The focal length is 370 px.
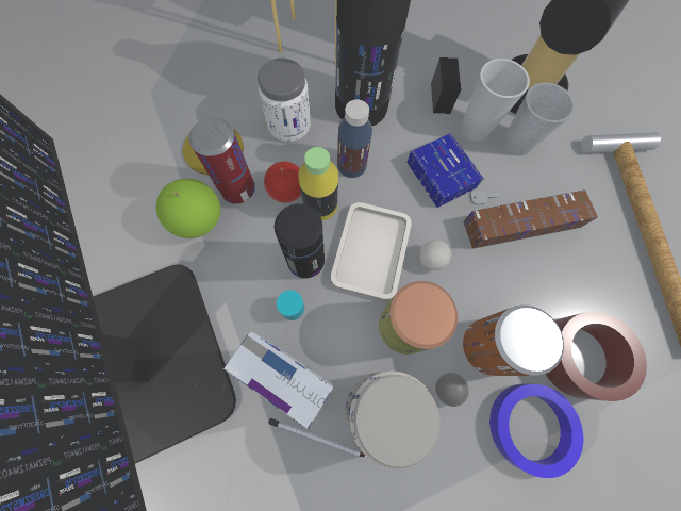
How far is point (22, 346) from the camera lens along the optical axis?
10.72 inches

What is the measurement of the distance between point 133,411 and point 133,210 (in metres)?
0.28

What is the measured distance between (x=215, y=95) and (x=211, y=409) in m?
0.49

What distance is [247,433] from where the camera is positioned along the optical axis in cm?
45.3

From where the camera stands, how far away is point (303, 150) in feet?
1.91

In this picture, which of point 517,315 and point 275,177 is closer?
point 517,315

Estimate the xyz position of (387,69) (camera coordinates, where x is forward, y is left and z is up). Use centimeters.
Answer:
(49.6, -6.4, 25.1)

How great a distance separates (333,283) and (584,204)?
37.3cm

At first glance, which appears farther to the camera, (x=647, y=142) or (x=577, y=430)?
(x=647, y=142)

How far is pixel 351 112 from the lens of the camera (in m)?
0.45

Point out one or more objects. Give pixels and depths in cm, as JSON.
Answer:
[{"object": "ball", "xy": [452, 389], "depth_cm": 43.8}, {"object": "cup", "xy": [490, 102], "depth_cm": 50.6}]

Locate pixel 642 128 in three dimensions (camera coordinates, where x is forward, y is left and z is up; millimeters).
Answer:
(611, -503, 212)

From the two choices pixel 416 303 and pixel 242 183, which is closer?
pixel 416 303

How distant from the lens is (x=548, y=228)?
516 millimetres

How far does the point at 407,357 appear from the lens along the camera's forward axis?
1.596 ft

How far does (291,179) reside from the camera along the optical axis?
50.7 centimetres

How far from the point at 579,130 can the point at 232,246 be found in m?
0.59

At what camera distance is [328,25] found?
26.22 inches
